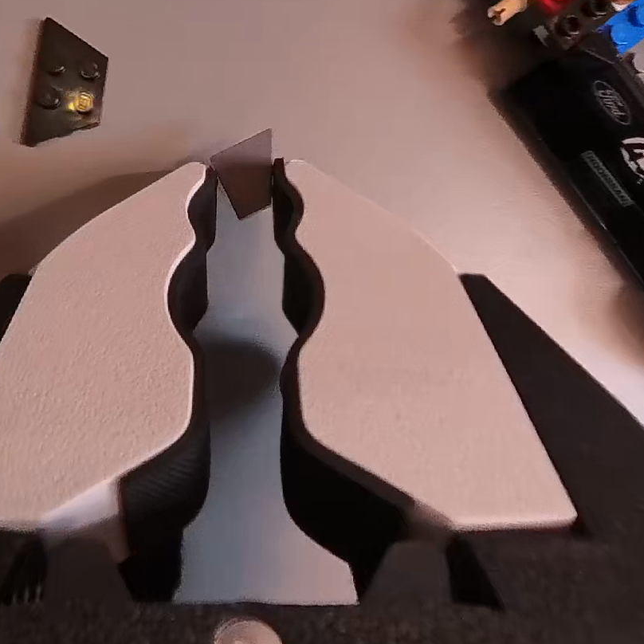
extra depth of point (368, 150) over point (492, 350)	71 mm
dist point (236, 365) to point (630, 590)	102 mm
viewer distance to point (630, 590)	67 mm
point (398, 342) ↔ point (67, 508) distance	44 mm
